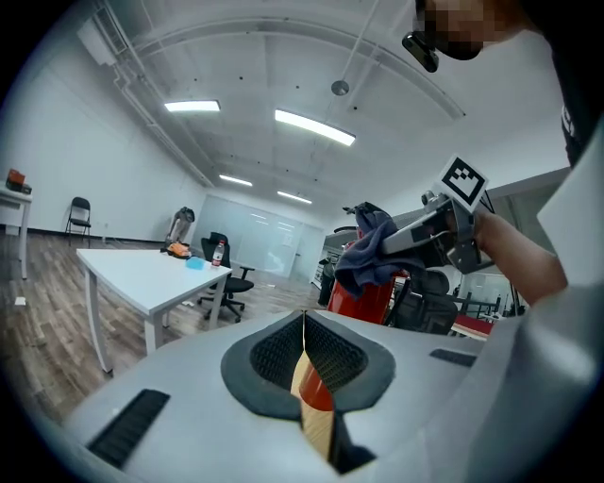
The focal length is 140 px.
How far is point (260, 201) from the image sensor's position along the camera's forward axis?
17.782 ft

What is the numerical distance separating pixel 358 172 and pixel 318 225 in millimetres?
2536

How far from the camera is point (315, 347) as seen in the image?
89mm

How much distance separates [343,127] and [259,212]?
4.078 meters

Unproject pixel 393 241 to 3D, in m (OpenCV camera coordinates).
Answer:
(0.138, 0.000, 0.196)

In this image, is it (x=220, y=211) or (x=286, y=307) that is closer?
(x=286, y=307)

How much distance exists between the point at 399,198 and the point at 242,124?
13.315 feet

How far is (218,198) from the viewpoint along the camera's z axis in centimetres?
524.5

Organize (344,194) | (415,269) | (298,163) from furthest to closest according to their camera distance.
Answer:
(344,194) > (298,163) > (415,269)

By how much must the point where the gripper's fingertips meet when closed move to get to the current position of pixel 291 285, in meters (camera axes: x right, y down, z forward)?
(-0.382, 1.396, 4.401)

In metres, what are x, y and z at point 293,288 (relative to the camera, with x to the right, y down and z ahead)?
(-0.292, 1.444, 4.215)

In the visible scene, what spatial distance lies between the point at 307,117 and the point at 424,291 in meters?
2.365

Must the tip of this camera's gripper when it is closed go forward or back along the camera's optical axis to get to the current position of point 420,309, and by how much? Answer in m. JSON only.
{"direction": "forward", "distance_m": 0.608}

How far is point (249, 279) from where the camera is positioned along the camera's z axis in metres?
3.715

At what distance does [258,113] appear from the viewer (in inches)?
97.46

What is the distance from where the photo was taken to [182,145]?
2841 millimetres

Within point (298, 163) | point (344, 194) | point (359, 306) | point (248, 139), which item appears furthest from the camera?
point (344, 194)

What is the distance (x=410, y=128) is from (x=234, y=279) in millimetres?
3931

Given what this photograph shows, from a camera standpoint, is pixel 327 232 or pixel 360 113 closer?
pixel 360 113

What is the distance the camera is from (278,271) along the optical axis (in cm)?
525.5

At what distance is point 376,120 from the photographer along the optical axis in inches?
77.96

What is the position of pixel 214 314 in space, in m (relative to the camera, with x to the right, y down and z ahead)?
(-0.776, 0.651, 1.058)

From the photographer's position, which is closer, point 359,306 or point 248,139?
point 359,306

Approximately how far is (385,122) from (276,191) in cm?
439.5

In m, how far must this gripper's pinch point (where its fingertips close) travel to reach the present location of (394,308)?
0.293

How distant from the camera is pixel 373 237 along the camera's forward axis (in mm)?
218

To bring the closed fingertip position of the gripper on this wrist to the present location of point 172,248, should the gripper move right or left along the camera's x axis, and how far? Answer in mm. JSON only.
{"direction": "left", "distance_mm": 1048}
